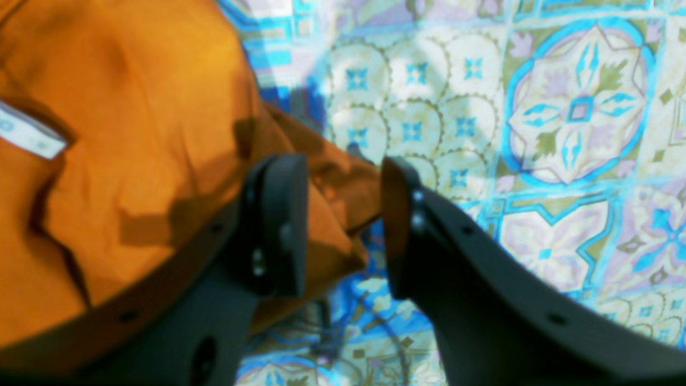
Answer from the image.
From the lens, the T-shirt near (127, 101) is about 116 millimeters away.
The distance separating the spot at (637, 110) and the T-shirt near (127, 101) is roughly 245 millimeters.
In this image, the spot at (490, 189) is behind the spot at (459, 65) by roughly 26 millimeters.
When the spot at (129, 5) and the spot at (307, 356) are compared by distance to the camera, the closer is the spot at (129, 5).
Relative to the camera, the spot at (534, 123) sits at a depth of 180 millimeters.
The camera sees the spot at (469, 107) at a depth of 172 millimeters.
